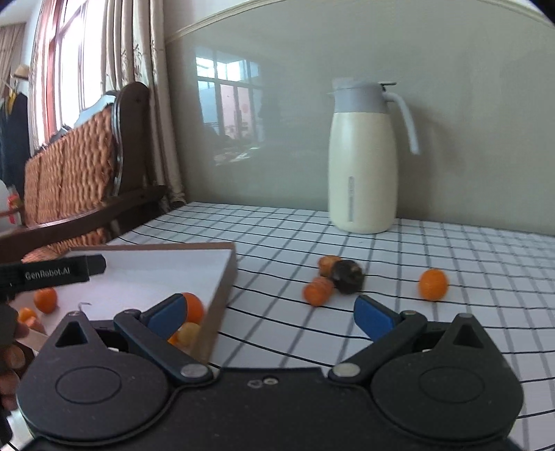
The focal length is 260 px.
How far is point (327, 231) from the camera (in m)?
0.47
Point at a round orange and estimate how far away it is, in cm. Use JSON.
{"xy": [195, 309], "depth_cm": 25.1}
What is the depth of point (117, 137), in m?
0.60
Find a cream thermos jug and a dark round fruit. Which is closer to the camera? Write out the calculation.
Cream thermos jug: pixel (363, 180), depth ≈ 40.7 cm
Dark round fruit: pixel (347, 276), depth ≈ 28.6 cm
Compare the depths: 28.6 < 40.7
Answer: dark round fruit
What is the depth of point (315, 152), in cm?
56.4
